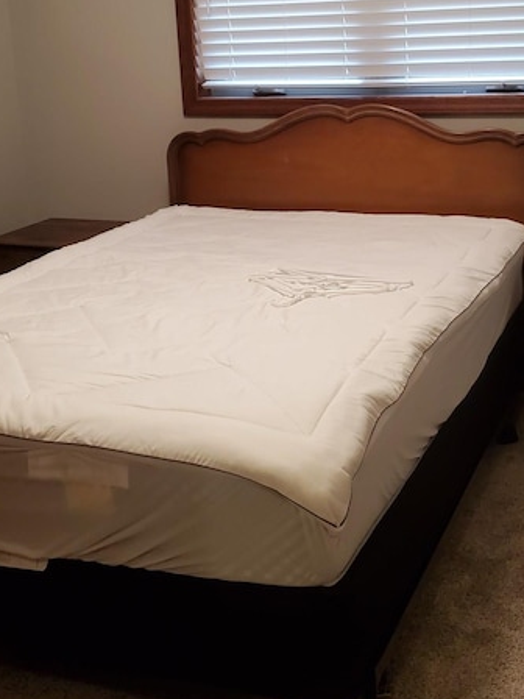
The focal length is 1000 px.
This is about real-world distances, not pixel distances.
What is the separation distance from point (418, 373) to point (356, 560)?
475mm

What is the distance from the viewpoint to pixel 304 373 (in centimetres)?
200

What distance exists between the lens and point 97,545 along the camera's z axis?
187cm

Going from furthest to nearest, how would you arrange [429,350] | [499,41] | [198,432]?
[499,41], [429,350], [198,432]

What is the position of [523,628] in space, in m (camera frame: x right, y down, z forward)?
(0.57, 0.60, 2.23)

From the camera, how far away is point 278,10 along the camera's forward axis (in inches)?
140

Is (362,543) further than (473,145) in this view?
No

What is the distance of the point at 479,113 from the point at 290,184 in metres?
0.74

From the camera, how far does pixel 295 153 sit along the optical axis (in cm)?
358

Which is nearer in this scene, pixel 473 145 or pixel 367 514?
pixel 367 514

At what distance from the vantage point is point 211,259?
2.95 meters

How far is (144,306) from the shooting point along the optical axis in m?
2.52

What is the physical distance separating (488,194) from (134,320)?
4.87 feet

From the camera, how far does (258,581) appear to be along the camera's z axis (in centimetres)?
175

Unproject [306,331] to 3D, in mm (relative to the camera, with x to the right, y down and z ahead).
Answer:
(100, -41, 2254)

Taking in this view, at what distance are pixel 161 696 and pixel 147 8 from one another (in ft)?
8.45

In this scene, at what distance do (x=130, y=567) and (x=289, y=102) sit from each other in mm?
2186

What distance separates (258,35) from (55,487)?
2.27 meters

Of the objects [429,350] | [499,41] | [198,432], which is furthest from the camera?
[499,41]

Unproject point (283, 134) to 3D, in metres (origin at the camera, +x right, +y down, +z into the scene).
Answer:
(0.08, -0.78, 3.59)

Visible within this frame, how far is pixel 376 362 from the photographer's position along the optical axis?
2.04 meters

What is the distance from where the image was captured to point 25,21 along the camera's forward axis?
395cm
